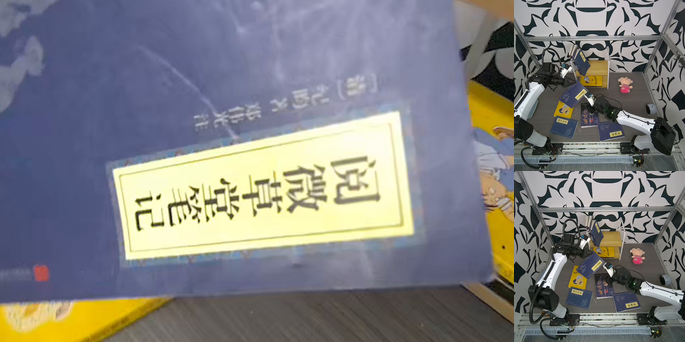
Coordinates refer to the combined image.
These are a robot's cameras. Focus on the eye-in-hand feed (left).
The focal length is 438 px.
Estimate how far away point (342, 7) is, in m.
0.121
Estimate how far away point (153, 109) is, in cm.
14.7
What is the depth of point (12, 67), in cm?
15.9
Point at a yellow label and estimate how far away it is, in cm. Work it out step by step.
Position in the image: (265, 189)
Opposite edges: (118, 212), (407, 172)
Size in pixels = sqrt((407 - 118)**2 + (212 - 172)**2) = 292 px
Real size ~ 9.4 cm
Distance = focal length * real size / size in pixels = 438 * 9.4 / 292 = 14.1 cm
